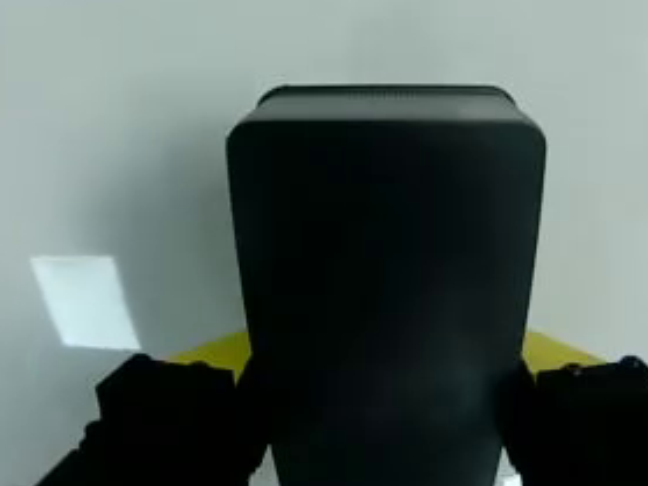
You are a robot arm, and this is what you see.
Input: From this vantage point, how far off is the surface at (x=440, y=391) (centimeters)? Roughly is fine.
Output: The surface at (x=440, y=391) is at a depth of 9 centimeters.
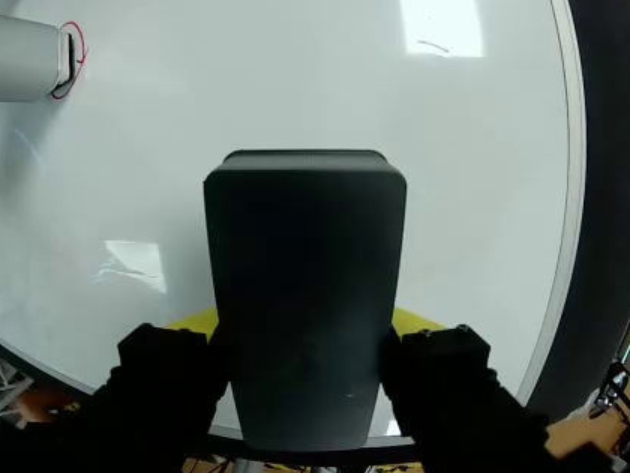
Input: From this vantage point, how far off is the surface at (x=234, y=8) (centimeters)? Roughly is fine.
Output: The surface at (x=234, y=8) is at a depth of 14 centimeters.
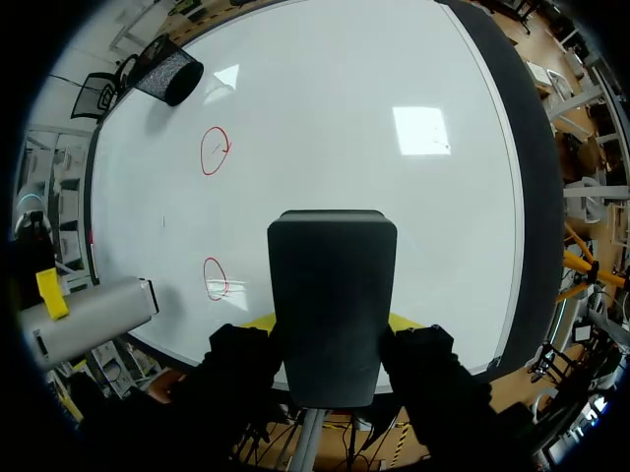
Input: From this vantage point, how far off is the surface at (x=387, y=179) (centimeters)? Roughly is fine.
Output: The surface at (x=387, y=179) is at a depth of 18 centimeters.
